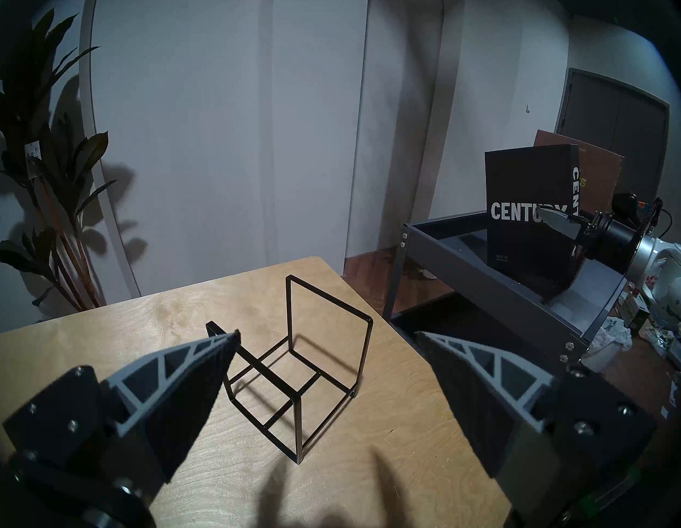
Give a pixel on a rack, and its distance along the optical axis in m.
(298, 427), 0.21 m
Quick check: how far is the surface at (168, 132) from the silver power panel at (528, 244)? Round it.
I don't see the silver power panel anywhere in the frame.
